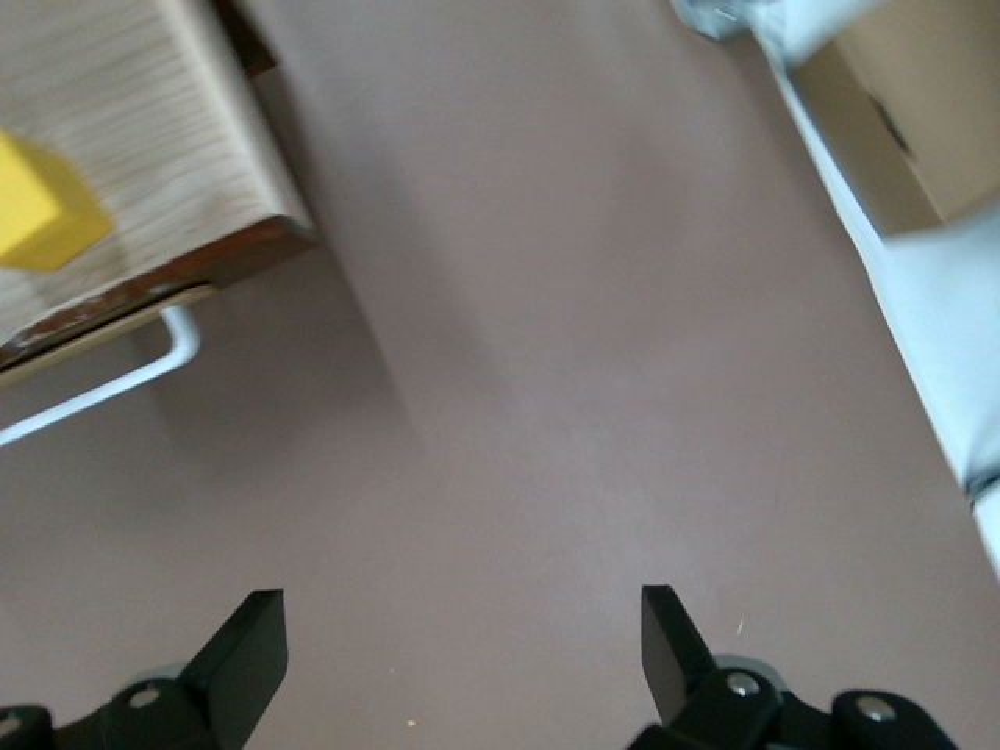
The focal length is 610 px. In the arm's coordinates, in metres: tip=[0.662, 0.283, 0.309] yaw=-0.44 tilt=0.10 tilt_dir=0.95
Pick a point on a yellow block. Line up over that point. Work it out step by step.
Yellow block: at (53, 219)
Spot straight below the gripper: (479, 446)
Offset right in the picture ≈ -0.216 m
Offset up in the picture ≈ 0.142 m
Picture right, in the arm's axes = (cos(yaw), sin(yaw)) = (cos(-0.44), sin(-0.44)) = (0.905, -0.426)
Picture up, in the arm's axes = (-sin(yaw), cos(yaw)) = (0.426, 0.905)
Move = offset right × picture right + offset up × picture up = -0.216 × (0.905, -0.426) + 0.142 × (0.426, 0.905) = (-0.135, 0.221) m
Goal = tip + move = (0.662, 0.283) + (-0.135, 0.221) = (0.527, 0.504) m
Length of the move = √((-0.135)² + 0.221²) = 0.259 m
Already lined up (within 0.02 m)? 0.259 ≥ 0.02, so no
